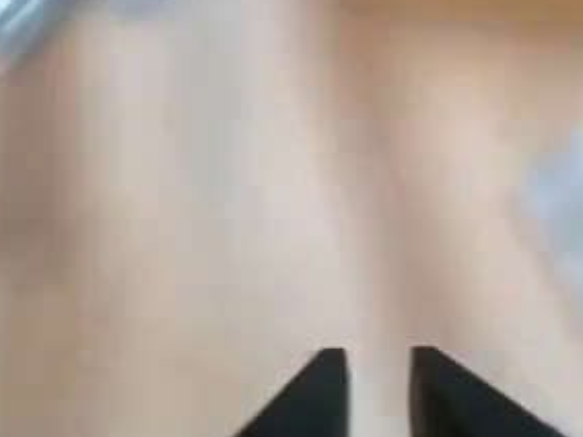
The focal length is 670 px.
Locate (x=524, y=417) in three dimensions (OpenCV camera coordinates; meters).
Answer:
(0.028, 0.024, 0.077)

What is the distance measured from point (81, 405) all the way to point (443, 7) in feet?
0.89

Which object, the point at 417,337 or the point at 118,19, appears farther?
the point at 118,19

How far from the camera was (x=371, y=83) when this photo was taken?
29.9cm

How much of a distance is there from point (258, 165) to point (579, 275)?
0.13 m

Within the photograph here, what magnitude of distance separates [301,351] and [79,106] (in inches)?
4.86

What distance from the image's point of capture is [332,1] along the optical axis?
331mm

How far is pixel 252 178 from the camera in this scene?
0.25 metres

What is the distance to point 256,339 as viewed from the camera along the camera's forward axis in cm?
20.9

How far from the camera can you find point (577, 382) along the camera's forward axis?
22.6 cm

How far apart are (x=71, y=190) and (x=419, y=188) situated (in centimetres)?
13.0

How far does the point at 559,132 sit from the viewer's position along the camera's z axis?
1.017 feet

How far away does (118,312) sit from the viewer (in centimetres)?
20.4

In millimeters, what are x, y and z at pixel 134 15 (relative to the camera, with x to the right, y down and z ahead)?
(-65, -85, 290)

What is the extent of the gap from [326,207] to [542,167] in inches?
4.24

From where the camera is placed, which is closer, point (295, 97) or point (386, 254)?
point (386, 254)

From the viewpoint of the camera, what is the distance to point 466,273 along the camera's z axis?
9.65 inches

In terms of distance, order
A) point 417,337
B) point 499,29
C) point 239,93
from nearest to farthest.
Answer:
point 417,337, point 239,93, point 499,29

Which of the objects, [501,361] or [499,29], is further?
[499,29]

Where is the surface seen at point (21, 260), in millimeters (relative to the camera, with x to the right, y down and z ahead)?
(-82, 13, 207)

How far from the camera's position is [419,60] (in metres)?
0.32

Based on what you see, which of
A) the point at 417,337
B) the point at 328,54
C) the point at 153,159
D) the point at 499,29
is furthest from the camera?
the point at 499,29

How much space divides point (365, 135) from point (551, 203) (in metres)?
0.08
